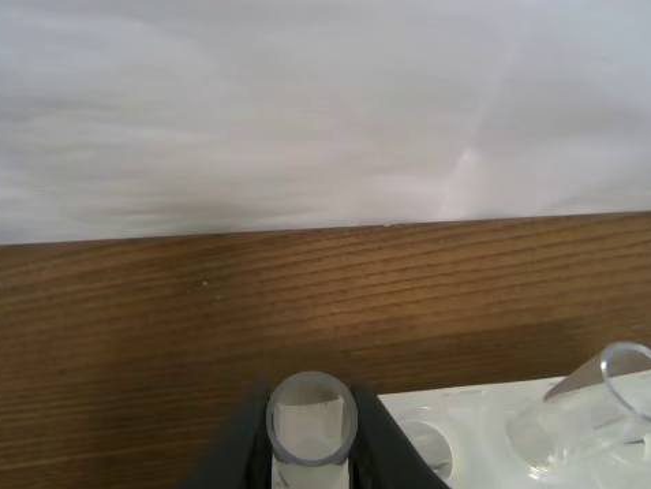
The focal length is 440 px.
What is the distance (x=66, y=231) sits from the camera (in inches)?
10.02

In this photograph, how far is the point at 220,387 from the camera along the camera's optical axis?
0.696 feet

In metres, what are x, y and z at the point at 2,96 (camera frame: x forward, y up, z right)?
(0.185, 0.064, -0.140)

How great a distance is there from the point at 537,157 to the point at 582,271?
0.079 meters

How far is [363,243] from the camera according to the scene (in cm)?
27.9

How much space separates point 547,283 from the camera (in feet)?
0.891

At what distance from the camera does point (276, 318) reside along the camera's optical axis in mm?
239

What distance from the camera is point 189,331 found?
229 millimetres

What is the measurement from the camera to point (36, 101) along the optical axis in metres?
0.190

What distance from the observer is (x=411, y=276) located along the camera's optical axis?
0.870ft

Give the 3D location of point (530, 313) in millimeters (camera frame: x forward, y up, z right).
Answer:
(256, -39, 117)

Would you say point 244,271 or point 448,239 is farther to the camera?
point 448,239

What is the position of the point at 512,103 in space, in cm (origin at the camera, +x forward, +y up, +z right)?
(22.9, 7.2, 9.5)

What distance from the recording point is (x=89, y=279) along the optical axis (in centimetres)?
24.5

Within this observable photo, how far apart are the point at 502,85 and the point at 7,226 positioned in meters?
0.279

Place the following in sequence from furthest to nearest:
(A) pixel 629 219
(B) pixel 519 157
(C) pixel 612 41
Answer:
(A) pixel 629 219 → (B) pixel 519 157 → (C) pixel 612 41

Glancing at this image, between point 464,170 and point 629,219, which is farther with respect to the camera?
point 629,219

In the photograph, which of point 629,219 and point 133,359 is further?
point 629,219

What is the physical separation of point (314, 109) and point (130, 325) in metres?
0.146

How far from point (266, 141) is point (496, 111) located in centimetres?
11.9

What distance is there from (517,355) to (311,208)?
140mm

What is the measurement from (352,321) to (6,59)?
19.8 cm

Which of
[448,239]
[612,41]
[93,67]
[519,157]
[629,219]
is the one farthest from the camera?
[629,219]
